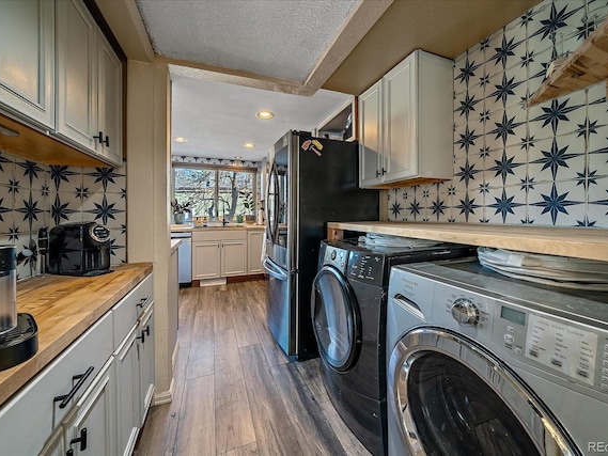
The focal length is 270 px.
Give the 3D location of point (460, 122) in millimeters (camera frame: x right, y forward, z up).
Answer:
(1000, 1669, 676)

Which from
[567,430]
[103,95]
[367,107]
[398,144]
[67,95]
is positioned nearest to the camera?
[567,430]

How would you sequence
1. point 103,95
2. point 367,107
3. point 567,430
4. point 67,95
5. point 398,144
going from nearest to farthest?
point 567,430
point 67,95
point 103,95
point 398,144
point 367,107

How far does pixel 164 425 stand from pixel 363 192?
1.98 meters

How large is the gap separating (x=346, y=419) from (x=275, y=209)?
149 cm

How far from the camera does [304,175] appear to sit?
6.45 feet

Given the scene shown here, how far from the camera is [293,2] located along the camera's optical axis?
124 cm

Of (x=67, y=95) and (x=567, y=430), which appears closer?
(x=567, y=430)

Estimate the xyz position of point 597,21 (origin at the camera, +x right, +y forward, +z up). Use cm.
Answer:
(121, 105, 85)

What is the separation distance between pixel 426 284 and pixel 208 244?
12.6 ft

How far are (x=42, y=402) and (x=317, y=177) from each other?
1741 mm

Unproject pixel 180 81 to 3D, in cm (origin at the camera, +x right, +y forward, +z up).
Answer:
(-97, 216, 115)

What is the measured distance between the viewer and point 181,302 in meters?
3.47

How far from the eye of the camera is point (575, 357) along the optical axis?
1.67 feet

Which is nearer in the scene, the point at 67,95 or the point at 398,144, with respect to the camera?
the point at 67,95

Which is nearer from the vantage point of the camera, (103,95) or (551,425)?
(551,425)

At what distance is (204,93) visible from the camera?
7.77 ft

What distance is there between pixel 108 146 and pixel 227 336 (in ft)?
5.91

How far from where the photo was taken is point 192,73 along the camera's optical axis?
70.4 inches

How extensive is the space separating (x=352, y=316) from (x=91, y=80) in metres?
1.60

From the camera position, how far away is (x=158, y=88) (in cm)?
165

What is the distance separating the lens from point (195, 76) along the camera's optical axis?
183cm

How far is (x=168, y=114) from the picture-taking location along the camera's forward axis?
5.47ft
